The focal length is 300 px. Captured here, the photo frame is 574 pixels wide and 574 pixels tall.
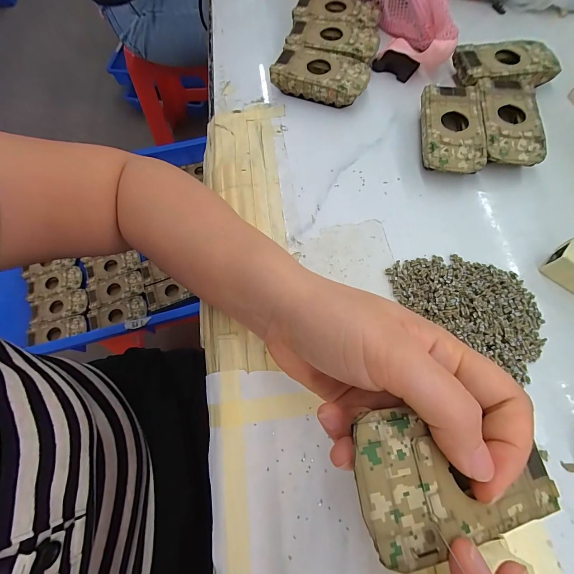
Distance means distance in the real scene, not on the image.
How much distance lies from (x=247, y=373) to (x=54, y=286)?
540 millimetres

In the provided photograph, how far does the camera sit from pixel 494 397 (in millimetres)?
129

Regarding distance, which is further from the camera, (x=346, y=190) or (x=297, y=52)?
(x=297, y=52)

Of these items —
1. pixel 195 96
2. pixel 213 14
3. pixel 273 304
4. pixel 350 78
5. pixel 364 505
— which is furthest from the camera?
pixel 195 96

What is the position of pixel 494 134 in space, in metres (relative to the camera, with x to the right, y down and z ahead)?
(0.184, -0.136, 0.267)

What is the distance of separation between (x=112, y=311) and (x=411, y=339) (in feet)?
1.82

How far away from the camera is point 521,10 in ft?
1.21

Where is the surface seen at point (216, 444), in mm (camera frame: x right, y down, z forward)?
(-49, 108, 206)

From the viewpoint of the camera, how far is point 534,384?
21.2 centimetres

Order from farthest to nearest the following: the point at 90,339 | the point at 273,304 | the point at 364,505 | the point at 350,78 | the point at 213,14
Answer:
the point at 90,339 > the point at 213,14 > the point at 350,78 > the point at 273,304 > the point at 364,505

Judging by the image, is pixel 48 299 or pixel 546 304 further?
pixel 48 299

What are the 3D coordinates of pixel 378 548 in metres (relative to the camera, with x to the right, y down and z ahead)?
(0.031, 0.088, 0.101)

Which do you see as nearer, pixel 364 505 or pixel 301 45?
pixel 364 505

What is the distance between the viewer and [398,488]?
11.0cm

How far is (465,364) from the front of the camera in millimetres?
136

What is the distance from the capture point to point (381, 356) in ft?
0.37

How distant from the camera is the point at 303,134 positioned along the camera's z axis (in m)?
0.31

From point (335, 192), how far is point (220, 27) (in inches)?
11.49

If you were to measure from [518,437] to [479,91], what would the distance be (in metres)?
0.31

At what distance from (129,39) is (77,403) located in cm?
92.1

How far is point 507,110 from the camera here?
0.909ft

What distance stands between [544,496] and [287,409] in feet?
0.45

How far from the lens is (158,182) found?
23.9 centimetres
